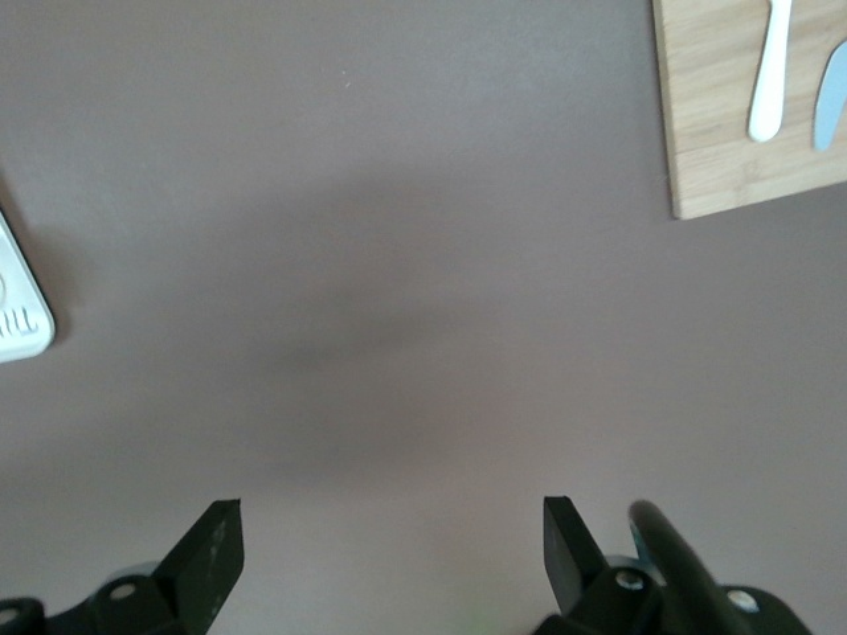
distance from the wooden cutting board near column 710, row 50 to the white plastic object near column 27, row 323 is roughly 24.7 inches
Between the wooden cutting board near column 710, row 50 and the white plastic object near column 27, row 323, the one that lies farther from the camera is the white plastic object.
